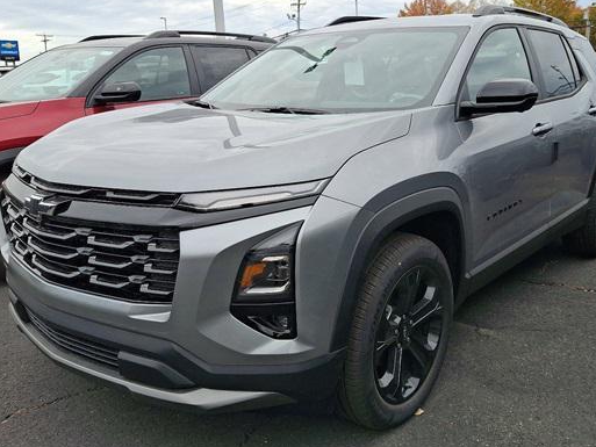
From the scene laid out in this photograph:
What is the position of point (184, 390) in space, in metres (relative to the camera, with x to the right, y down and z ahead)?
(-0.39, 0.58, 2.15)

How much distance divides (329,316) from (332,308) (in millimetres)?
31

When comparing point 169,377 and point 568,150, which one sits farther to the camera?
point 568,150

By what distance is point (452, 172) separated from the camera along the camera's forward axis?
2769 mm

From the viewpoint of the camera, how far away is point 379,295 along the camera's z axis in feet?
7.72

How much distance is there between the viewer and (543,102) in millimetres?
3752

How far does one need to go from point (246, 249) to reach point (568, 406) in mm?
1764

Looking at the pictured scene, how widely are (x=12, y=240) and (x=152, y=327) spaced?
1146 millimetres

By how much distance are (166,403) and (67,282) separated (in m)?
0.62

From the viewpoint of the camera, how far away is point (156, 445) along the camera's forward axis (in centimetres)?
260

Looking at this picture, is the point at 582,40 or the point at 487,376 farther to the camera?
the point at 582,40

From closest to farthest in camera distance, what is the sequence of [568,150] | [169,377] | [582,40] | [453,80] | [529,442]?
[169,377] → [529,442] → [453,80] → [568,150] → [582,40]

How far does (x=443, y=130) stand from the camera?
9.25 ft

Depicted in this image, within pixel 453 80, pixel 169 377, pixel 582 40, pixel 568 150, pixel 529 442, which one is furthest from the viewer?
pixel 582 40

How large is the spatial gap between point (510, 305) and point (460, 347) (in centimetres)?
77

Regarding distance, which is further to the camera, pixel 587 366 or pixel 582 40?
pixel 582 40

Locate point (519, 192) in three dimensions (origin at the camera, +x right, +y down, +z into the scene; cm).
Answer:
(125, -18, 337)

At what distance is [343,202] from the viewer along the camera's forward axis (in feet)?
7.24

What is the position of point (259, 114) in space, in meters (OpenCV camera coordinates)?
(-0.19, -0.55, 3.04)

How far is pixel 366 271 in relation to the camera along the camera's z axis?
7.70 ft

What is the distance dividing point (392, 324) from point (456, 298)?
0.65 metres

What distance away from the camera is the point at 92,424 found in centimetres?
277

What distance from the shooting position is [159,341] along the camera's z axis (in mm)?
2098
